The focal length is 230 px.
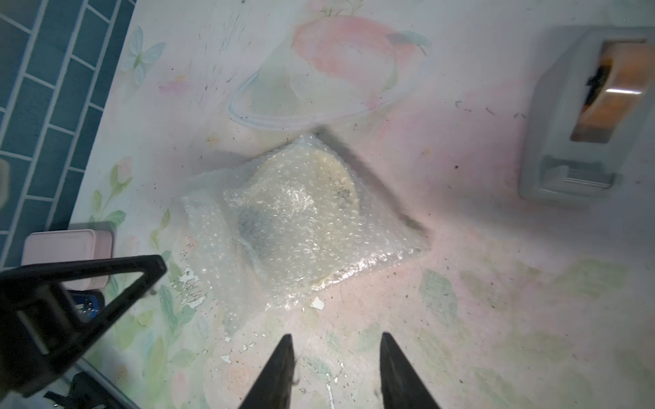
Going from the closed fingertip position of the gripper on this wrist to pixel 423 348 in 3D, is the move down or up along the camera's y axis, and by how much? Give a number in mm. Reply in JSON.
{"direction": "down", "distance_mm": 75}

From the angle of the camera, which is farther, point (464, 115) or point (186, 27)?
point (186, 27)

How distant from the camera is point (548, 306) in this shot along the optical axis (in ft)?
0.64

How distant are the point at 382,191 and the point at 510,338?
168mm

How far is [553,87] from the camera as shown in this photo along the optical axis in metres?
0.21

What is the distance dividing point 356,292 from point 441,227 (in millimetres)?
107

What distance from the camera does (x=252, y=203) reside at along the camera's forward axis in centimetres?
30.2

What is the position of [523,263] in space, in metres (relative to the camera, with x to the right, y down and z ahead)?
(0.176, 0.047, 0.205)

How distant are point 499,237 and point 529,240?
0.074ft

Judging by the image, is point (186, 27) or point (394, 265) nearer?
point (394, 265)

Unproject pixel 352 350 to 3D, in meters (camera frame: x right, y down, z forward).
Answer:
(0.027, 0.140, 0.241)

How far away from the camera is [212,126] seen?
34.4 cm

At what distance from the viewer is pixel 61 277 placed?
5.09 inches

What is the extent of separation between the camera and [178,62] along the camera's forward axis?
38.7 cm

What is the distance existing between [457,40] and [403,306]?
0.884 feet

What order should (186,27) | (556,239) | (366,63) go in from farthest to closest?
(186,27), (366,63), (556,239)

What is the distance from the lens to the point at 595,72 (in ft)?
0.60

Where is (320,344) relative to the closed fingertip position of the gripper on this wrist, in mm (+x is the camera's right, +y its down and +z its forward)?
(-12, 90, 159)

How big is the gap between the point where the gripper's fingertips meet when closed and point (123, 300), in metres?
0.16

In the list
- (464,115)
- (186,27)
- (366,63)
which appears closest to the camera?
(464,115)

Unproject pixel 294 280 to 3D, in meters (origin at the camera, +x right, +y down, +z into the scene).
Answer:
(-0.037, 0.079, 0.270)

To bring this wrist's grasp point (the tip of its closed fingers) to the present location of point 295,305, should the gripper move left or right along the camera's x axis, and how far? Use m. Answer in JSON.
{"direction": "left", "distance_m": 0.041}

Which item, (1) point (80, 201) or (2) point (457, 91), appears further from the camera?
(1) point (80, 201)

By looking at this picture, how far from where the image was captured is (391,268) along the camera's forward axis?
23.8 cm

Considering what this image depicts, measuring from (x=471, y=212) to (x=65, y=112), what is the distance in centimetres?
66.5

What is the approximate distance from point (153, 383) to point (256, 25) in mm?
505

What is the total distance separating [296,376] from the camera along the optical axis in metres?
0.26
